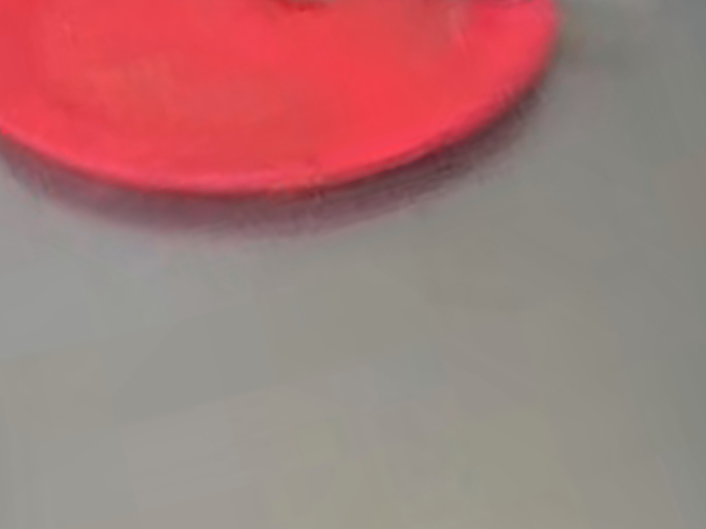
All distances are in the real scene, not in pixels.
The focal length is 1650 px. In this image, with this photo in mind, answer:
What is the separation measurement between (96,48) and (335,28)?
0.387 ft

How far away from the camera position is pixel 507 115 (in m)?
0.748

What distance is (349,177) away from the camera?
29.24 inches

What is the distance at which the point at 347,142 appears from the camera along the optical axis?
0.741m

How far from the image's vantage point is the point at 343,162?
741 mm

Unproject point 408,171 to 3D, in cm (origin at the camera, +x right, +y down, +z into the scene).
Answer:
(2.5, -4.2, 74.5)

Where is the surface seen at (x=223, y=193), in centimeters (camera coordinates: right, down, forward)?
(-5.9, -3.2, 73.9)

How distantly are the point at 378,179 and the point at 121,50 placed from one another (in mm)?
151

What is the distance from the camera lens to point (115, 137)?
762mm

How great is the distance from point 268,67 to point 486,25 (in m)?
0.104

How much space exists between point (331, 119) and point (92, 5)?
0.151 m

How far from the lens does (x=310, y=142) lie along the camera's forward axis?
743 mm

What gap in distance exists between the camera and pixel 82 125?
77.1 centimetres

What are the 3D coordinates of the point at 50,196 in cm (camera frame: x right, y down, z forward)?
(-14.2, -3.2, 76.3)

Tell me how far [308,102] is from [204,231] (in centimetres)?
7.7

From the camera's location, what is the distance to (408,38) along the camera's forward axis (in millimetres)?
760

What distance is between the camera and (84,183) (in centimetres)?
75.9
